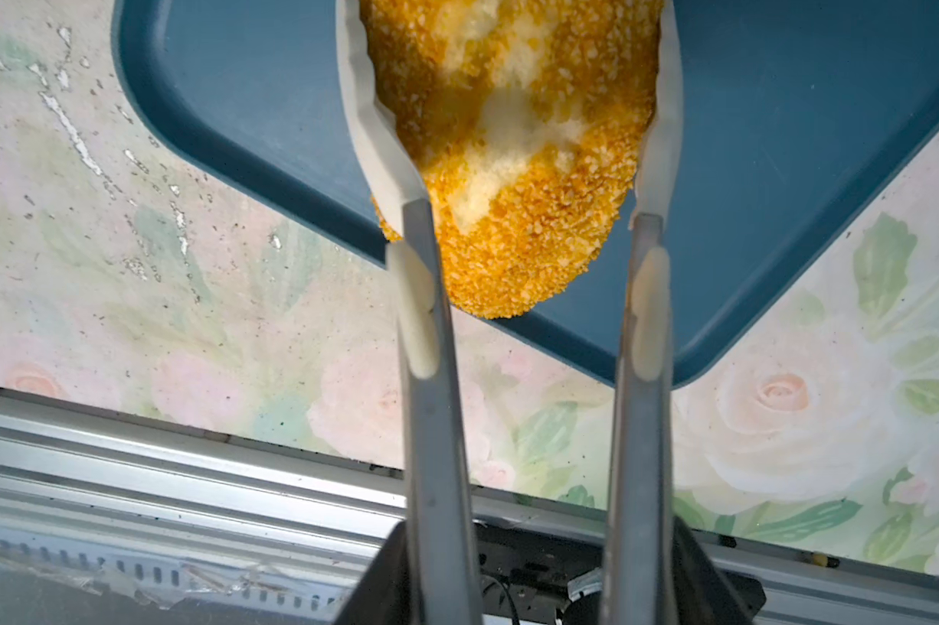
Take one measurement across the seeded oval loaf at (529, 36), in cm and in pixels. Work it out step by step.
True size ≈ 7.5 cm
Opposite edges: (362, 9), (656, 58)
Size in pixels = √((656 - 362)² + (58 - 9)²) = 298 px
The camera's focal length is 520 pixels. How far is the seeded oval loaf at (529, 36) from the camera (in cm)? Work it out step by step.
Depth = focal length × true size / size in pixels = 520 × 7.5 / 298 = 13.1 cm
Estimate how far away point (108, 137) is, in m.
0.206
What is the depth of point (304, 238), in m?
0.227
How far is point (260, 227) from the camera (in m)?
0.224
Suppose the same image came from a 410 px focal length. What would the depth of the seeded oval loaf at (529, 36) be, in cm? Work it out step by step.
Depth = focal length × true size / size in pixels = 410 × 7.5 / 298 = 10.3 cm
